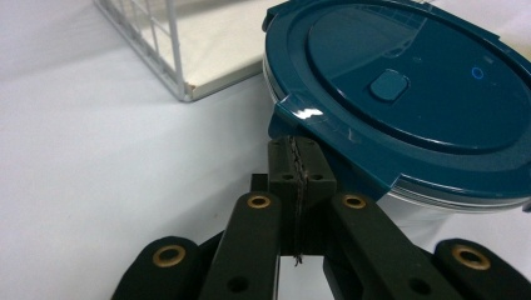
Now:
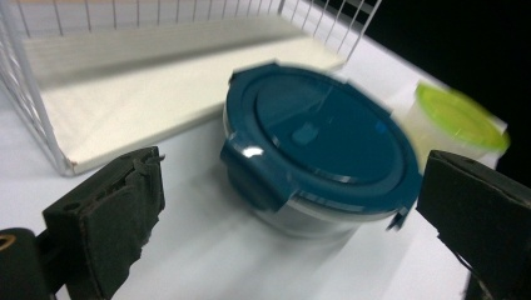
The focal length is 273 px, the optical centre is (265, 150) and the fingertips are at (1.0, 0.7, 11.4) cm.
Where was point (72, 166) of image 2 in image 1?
[190, 91]
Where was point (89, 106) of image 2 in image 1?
[194, 38]
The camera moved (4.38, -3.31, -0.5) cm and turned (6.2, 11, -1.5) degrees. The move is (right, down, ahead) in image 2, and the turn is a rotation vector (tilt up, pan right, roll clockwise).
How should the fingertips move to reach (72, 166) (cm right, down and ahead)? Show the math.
Same point in image 1: (190, 91)
Lens distortion: small
Without the rotation = (190, 91) rotated by (-6.2, -11, 1.5) degrees = (133, 115)
Disparity in x = 133 − 72 = 61 px
Pixels from centre = 133 − 265 = -132 px
Depth = (focal length × move right − pixels from centre × move ahead) ÷ disparity = (273 × 4.38 − (-132) × (-0.5)) ÷ 61 = (1195.74 − 66) ÷ 61 = 1129.74 ÷ 61 = 18.5 cm
Right of the camera ≈ -13.3 cm
Down from the camera ≈ 1.1 cm
From the fingertips = (right, down, depth) − fingertips = (-13.3, 1.1, 18.5) − (1.0, 0.7, 11.4) = (-14.3, 0.4, 7.1) cm
Would closing now pinch that exact spot? no
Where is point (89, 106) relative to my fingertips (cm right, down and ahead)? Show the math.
Same point in image 1: (194, 38)
Lens distortion: small
Without the rotation = (194, 38) rotated by (-6.2, -11, 1.5) degrees = (141, 62)
Disparity in x = 141 − 89 = 52 px
Pixels from centre = 141 − 265 = -124 px
Depth = (focal length × move right − pixels from centre × move ahead) ÷ disparity = (273 × 4.38 − (-124) × (-0.5)) ÷ 52 = (1195.74 − 62) ÷ 52 = 1133.74 ÷ 52 = 21.8 cm
Right of the camera ≈ -14.2 cm
Down from the camera ≈ -3.5 cm
From the fingertips = (right, down, depth) − fingertips = (-14.2, -3.5, 21.8) − (1.0, 0.7, 11.4) = (-15.2, -4.2, 10.4) cm
Would closing now pinch that exact spot? no
